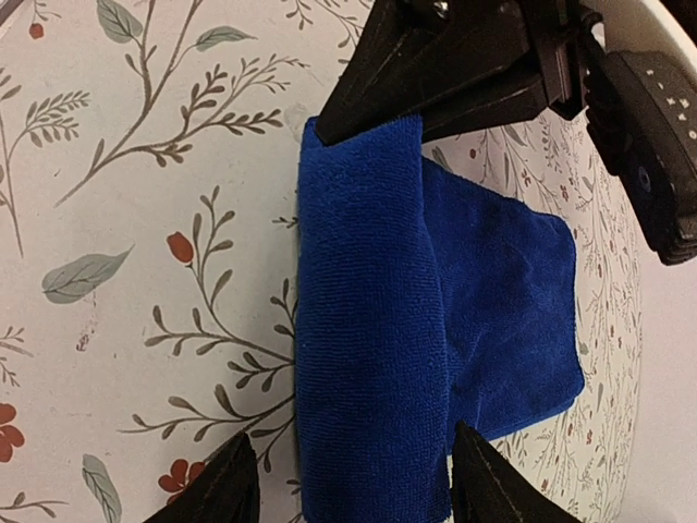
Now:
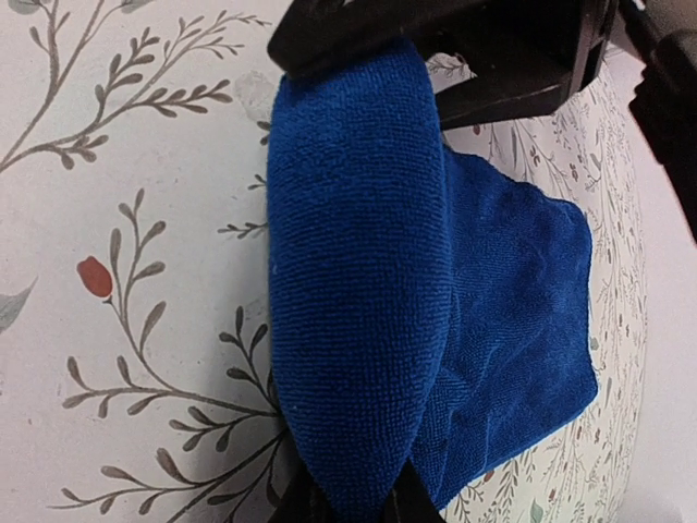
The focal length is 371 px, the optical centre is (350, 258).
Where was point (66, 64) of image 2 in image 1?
[157, 87]
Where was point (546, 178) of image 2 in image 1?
[536, 197]
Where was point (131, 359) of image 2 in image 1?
[203, 310]
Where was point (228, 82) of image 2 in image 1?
[279, 111]
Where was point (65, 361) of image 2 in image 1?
[152, 308]
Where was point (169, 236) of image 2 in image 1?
[236, 222]
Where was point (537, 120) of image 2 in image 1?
[528, 144]
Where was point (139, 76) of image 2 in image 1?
[214, 102]
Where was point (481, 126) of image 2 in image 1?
[476, 150]
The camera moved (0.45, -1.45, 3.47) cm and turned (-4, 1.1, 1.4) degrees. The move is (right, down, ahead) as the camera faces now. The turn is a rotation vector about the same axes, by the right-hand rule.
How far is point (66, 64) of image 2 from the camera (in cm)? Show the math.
Same point in image 1: (157, 87)
Lens distortion: too large to triangulate
Estimated depth ≈ 7.2 cm
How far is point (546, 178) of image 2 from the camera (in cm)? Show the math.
Same point in image 1: (536, 197)
Lens distortion: too large to triangulate
Estimated depth ≈ 22.3 cm
